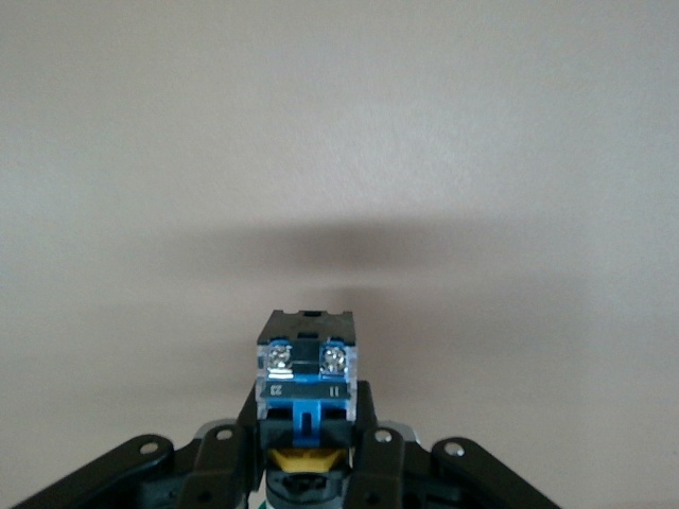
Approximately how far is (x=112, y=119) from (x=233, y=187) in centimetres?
8.3

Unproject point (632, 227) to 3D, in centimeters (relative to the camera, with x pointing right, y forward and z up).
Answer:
(16.6, 23.3, 1.6)

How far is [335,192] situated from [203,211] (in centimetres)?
8.1

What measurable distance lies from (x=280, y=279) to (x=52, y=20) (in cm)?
20.1

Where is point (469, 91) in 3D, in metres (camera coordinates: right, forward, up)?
(0.071, 0.228, 0.092)

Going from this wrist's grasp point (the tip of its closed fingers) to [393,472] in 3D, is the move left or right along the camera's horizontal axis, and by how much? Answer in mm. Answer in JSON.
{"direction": "right", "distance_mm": 23}

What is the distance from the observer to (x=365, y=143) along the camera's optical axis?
236 millimetres

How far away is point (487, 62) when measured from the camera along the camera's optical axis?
0.23m

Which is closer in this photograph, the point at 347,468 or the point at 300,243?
the point at 347,468

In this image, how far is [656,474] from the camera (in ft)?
0.83

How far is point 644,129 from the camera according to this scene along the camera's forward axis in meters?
0.23

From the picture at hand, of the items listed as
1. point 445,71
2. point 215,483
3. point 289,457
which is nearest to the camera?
point 215,483

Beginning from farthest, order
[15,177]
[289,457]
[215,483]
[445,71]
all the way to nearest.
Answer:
1. [15,177]
2. [445,71]
3. [289,457]
4. [215,483]

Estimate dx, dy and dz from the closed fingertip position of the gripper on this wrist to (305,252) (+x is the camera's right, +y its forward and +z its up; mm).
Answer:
(-11, 83, 62)

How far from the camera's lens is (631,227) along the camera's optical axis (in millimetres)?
233

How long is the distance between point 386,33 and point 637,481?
309 millimetres

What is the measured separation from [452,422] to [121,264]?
0.751 feet

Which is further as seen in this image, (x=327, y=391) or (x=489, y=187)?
(x=489, y=187)

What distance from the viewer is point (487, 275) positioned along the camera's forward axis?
0.24 m

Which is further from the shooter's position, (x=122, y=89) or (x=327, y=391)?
(x=122, y=89)

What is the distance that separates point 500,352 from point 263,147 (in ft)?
0.61

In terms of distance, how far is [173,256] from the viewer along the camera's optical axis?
0.25 meters

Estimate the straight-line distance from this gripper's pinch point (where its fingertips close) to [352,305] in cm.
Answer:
9.2

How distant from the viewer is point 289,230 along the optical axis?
245 millimetres

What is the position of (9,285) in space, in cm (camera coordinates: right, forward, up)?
(-21.4, 26.1, -1.9)

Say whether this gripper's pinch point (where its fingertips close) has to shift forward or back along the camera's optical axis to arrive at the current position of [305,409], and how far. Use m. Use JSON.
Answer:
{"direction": "back", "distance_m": 0.045}

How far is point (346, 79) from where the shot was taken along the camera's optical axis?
0.23m
